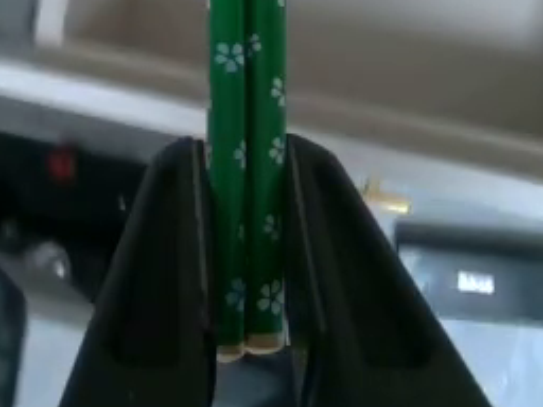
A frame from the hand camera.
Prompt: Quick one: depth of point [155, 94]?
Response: 38.0 cm

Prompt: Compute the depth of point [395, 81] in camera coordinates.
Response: 54.3 cm

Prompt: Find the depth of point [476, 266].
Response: 81.3 cm

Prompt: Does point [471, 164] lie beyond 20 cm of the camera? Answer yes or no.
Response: yes

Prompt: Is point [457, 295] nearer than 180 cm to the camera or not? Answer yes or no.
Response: yes

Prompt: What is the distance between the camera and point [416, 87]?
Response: 54.2 cm

